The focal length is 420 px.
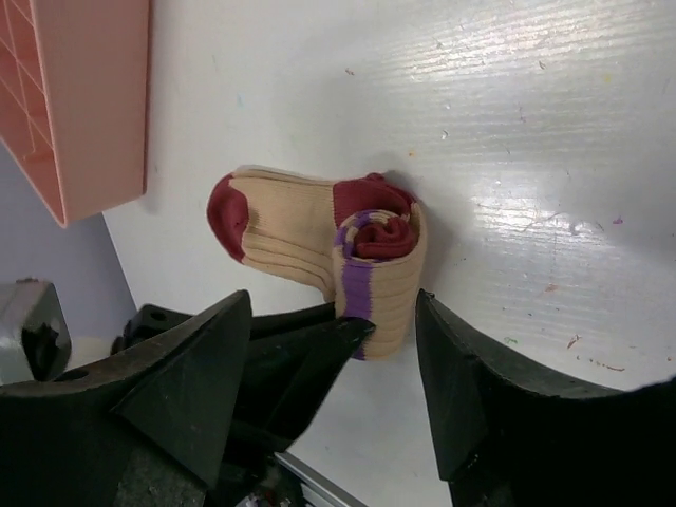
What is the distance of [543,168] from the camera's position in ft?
0.565

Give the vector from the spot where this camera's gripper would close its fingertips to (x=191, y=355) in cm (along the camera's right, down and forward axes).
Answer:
(-3.0, 0.5, -5.5)

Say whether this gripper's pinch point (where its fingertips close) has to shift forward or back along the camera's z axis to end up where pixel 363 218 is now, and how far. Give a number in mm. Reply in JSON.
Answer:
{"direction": "forward", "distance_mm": 60}

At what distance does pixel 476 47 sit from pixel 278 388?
0.190 meters

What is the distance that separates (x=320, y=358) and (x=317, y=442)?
0.688 feet

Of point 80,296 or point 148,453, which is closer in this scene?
point 148,453

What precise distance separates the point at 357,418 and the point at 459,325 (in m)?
0.253

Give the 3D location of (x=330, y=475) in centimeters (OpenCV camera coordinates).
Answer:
(-1.6, 21.8, 40.0)

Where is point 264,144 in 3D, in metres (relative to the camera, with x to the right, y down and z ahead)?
(-0.057, -0.075, 0.290)

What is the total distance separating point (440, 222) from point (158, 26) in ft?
0.922

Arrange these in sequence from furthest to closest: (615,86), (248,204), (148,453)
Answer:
1. (248,204)
2. (615,86)
3. (148,453)

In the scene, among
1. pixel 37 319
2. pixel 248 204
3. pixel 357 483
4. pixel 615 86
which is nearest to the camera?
pixel 615 86

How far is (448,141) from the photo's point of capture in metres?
0.197

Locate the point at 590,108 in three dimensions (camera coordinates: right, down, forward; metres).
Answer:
(0.091, -0.053, 0.153)

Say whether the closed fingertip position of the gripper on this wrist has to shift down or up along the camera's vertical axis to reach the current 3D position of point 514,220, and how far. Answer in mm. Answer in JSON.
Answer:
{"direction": "up", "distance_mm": 33}

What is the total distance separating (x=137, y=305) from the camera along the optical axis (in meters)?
0.632

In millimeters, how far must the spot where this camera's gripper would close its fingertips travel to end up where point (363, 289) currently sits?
57

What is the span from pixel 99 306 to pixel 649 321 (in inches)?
27.10

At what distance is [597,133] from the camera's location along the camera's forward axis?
0.155 meters

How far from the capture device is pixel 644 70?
0.457ft

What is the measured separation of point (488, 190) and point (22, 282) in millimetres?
210

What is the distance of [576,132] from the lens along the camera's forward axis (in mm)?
159

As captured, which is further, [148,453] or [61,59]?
[61,59]

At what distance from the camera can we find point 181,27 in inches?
12.14

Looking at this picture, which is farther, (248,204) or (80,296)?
(80,296)

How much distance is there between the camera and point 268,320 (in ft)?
0.747

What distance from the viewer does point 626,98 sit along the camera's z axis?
145 mm
